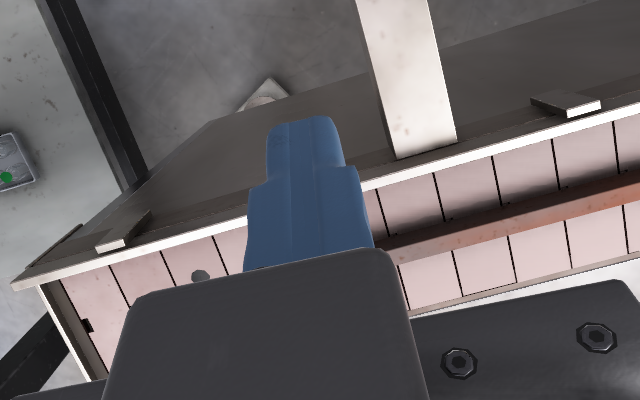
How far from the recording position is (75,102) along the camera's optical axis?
96.2 centimetres

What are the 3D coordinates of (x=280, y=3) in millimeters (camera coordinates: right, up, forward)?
(-89, 441, 1133)

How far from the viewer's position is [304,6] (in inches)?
44.66

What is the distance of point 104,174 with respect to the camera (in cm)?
100.9

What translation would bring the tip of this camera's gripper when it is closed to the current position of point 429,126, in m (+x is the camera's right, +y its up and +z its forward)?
(0.071, 0.032, 0.154)

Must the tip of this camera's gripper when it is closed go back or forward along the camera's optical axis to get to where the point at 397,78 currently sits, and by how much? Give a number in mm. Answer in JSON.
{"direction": "forward", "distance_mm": 145}

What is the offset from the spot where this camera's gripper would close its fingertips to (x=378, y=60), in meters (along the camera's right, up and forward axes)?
(0.038, 0.069, 0.141)

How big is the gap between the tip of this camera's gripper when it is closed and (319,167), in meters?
0.032

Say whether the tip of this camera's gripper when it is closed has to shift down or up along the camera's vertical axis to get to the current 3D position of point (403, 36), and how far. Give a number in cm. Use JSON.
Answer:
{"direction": "up", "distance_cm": 8.2}

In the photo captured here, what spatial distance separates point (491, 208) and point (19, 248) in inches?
41.25

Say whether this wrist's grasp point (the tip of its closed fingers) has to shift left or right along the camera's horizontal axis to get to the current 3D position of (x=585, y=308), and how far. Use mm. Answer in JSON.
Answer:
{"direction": "right", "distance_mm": 39}

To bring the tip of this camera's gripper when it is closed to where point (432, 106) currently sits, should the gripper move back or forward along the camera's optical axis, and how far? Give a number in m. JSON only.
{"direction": "forward", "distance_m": 0.150}

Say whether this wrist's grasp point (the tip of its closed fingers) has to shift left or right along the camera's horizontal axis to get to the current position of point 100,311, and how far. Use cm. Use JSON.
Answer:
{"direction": "left", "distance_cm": 15.3}

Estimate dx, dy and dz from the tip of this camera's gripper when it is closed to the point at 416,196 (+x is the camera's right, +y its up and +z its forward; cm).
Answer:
(6.7, -1.1, 17.3)

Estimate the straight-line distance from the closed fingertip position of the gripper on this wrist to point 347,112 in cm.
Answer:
40.0

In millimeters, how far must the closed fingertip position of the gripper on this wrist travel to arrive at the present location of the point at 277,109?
609

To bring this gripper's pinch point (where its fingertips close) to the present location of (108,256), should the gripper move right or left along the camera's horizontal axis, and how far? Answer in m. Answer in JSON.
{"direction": "left", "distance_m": 0.130}

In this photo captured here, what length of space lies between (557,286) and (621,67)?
0.562 ft

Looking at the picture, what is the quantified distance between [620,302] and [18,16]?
108.4 cm

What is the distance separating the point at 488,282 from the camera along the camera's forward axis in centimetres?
35.1
